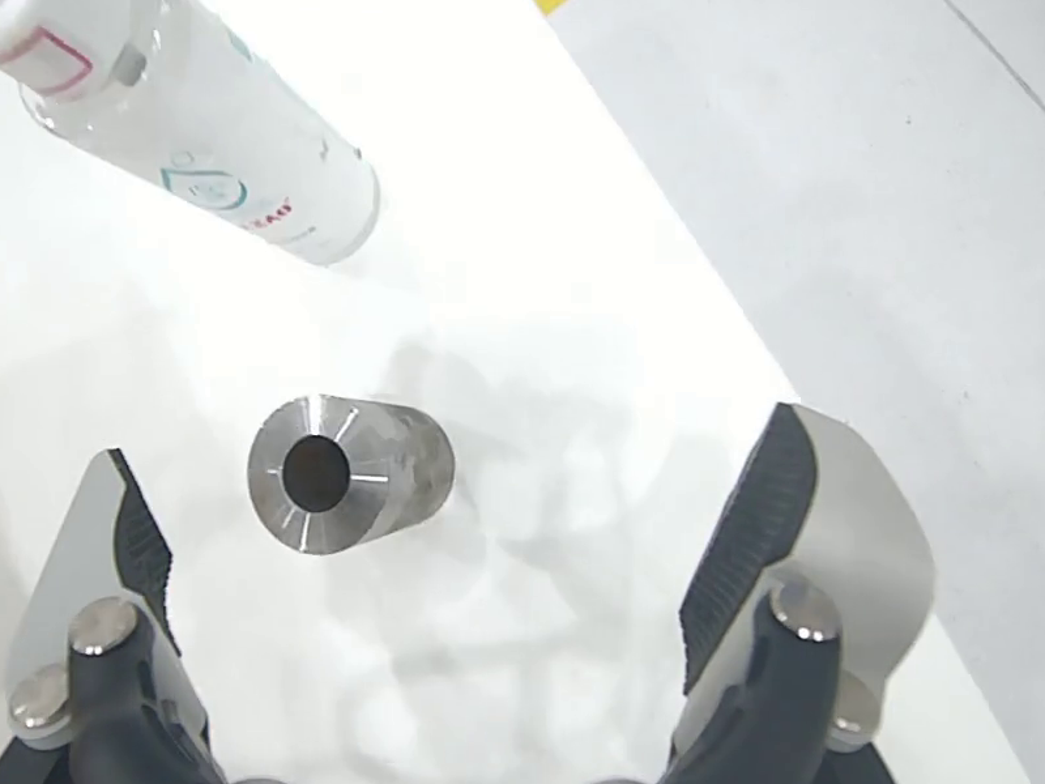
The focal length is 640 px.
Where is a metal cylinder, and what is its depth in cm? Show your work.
Location: (345, 477)
Endpoints: (350, 399), (350, 545)
Apparent span = 545 − 399 = 146 px
Physical span ≈ 3.3 cm
Distance from the camera = focal length × physical span / apparent span = 640 × 3.3 / 146 = 14.5 cm
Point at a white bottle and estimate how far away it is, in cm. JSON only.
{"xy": [175, 114], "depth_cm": 12.6}
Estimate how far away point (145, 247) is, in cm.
22.7
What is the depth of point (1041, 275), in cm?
64.4
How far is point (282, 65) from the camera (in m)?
0.21
